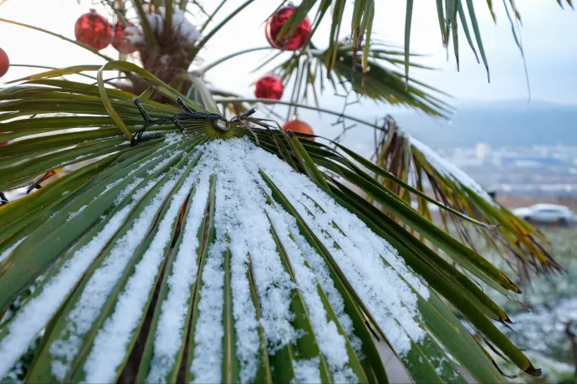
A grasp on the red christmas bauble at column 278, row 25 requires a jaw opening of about 87 mm.
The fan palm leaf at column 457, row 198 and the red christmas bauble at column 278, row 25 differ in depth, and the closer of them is the fan palm leaf.
